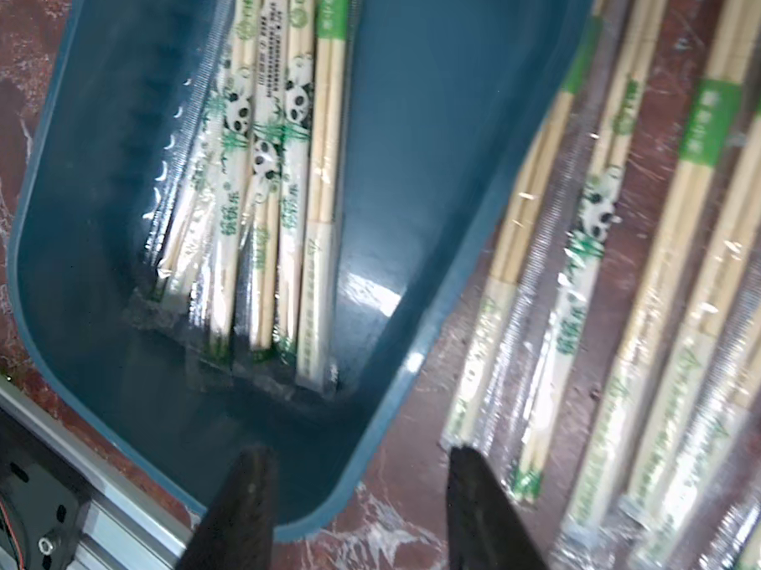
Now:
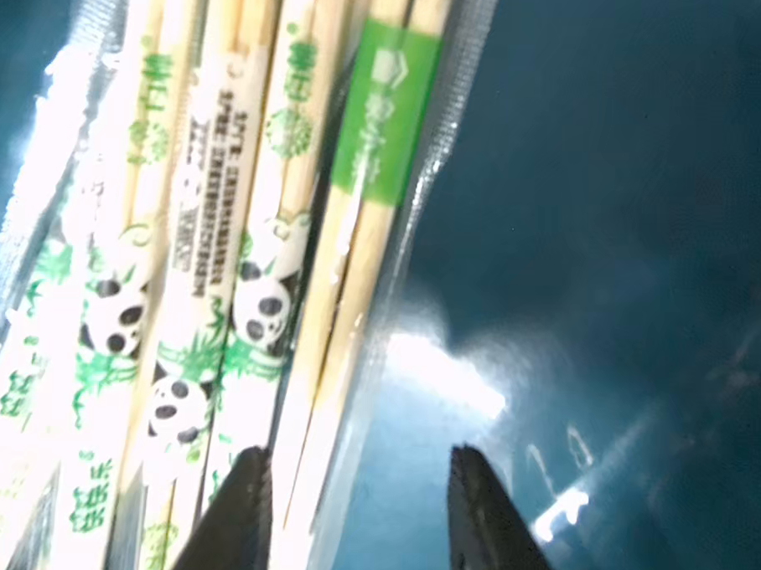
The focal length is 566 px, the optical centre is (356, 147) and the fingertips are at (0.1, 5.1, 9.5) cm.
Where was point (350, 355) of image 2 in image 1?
[331, 115]
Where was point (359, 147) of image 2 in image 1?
[324, 17]
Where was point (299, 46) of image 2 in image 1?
out of view
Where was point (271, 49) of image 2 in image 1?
out of view
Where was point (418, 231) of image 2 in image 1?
[356, 51]
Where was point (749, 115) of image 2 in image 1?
out of view
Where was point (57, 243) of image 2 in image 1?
[214, 92]
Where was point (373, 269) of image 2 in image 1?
[340, 71]
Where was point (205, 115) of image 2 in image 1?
[265, 13]
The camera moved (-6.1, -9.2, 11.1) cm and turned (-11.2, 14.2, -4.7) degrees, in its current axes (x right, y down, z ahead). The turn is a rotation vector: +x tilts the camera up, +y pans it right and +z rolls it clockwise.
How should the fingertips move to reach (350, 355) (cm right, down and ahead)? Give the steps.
Match in image 1: (331, 115)
Lens distortion: small
With the camera's turn undone = (331, 115) rotated by (11.2, -14.2, 4.7) degrees = (190, -11)
Parallax in y = -11 - 355 = -366 px
Pixels from centre = -11 - 147 = -158 px
Depth = (focal length × move down - pixels from centre × move ahead) / parallax = (566 × (-9.2) - (-158) × 11.1) / (-366) = (-5207.2 - (-1753.8)) / (-366) = -3453.4 / (-366) = 9.4 cm
Right of the camera ≈ -0.1 cm
Down from the camera ≈ 3.2 cm
From the fingertips = (right, down, depth) - fingertips = (-0.1, 3.2, 9.4) - (0.1, 5.1, 9.5) = (-0.2, -1.9, -0.1) cm
If I closed now, would that point be between the fingertips? maybe
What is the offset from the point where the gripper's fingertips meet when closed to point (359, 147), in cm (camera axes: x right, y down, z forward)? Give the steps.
Match in image 1: (324, 17)
Lens distortion: small, but non-square pixels can throw off triangulation
Depth ≈ 9.0 cm
Right of the camera = (x - centre x) × depth / focal length = (359 - 356) × 9.0 / 566 = 0.0 cm
Down from the camera = (y - centre y) × depth / focal length = (147 - 147) × 9.0 / 566 = 0.0 cm
From the fingertips = (right, down, depth) - fingertips = (0.0, 0.0, 9.0) - (0.1, 5.1, 9.5) = (-0.1, -5.1, -0.5) cm
If I closed now, would that point be between the fingertips? no
